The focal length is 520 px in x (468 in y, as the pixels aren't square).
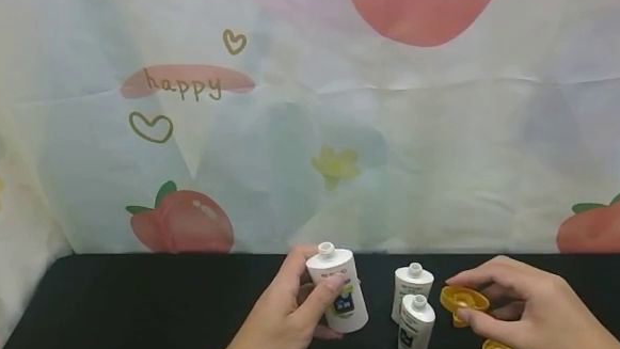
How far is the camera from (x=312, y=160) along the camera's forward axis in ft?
2.117

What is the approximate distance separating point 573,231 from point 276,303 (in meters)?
0.464

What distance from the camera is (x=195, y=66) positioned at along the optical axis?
0.579m

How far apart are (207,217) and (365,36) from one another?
367 millimetres

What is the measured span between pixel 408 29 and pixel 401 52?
27 mm

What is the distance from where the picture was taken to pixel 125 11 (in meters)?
0.546

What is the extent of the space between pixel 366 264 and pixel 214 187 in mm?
246

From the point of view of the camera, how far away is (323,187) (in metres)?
0.668

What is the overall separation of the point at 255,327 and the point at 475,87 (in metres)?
0.366

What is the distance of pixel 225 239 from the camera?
0.757 metres

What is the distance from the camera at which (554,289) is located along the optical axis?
0.430 meters

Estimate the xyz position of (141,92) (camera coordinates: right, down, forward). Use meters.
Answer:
(-0.200, -0.109, 0.608)

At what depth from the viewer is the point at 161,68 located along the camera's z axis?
0.583 meters

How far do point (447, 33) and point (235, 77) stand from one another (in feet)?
0.775

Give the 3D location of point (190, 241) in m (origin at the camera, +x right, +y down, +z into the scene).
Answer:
(-0.178, 0.110, 0.756)

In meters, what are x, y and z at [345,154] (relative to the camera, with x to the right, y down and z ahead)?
(0.043, -0.027, 0.631)

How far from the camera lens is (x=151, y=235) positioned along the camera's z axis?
2.435 feet

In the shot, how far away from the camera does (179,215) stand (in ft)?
2.387
